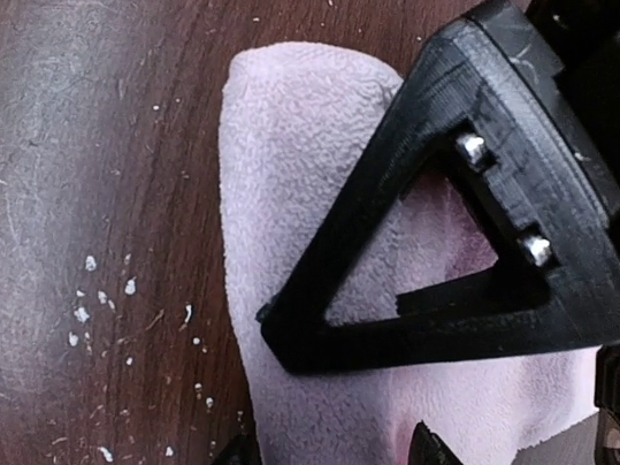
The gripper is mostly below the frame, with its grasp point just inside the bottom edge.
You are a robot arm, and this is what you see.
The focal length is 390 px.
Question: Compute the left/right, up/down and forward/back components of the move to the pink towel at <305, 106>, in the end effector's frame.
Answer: Left 0.8 centimetres, up 8.1 centimetres and forward 4.2 centimetres.

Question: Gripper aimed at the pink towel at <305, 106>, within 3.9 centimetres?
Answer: No.

